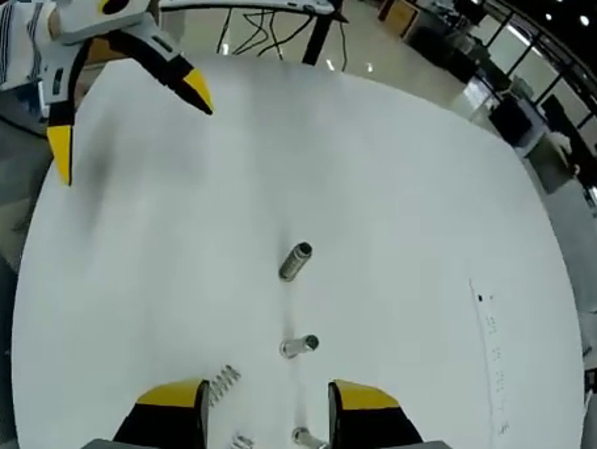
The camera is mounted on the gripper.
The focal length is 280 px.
Of the point at <339, 66> and the point at <38, 305>, the one farther from the camera is the point at <339, 66>.
By my estimate, the point at <30, 306> is 16.3 centimeters from the camera.
The distance from the camera to the point at <222, 236> is 26.2 centimeters.
For the point at <184, 340> versus the point at <68, 122>, the deeper object is the point at <184, 340>.
By my estimate, the point at <194, 349> is 20.2 centimeters from the camera.
